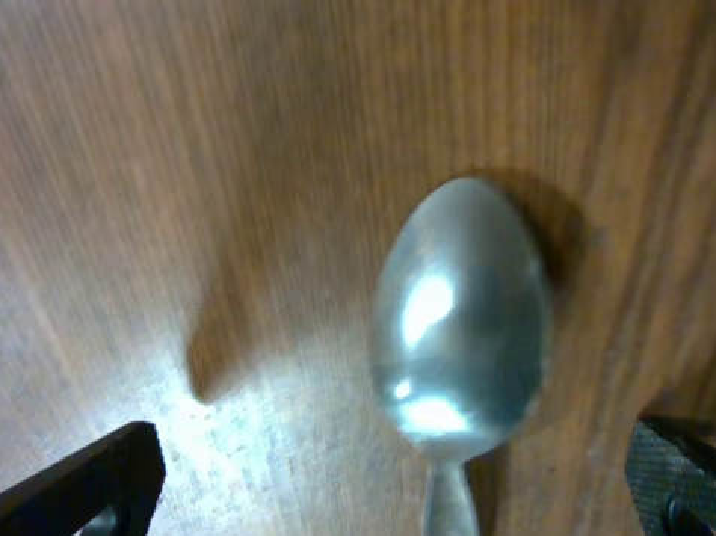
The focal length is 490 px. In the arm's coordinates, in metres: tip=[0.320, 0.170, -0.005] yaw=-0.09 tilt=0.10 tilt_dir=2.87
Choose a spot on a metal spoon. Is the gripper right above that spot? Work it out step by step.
Metal spoon: pixel (462, 314)
Spot straight below the gripper: (396, 424)
Offset right in the picture ≈ 0.011 m
Offset up in the picture ≈ 0.034 m
Picture right, in the arm's axes = (cos(yaw), sin(yaw)) = (cos(-0.09), sin(-0.09)) = (0.996, -0.090)
Picture up, in the arm's axes = (-sin(yaw), cos(yaw)) = (0.090, 0.996)
Move = offset right × picture right + offset up × picture up = 0.011 × (0.996, -0.090) + 0.034 × (0.090, 0.996) = (0.014, 0.033) m
Target = tip + move = (0.320, 0.170) + (0.014, 0.033) = (0.334, 0.203) m
Distance to move = √(0.014² + 0.033²) = 0.036 m
Lined up (within 0.02 m)? 0.036 ≥ 0.02, so no
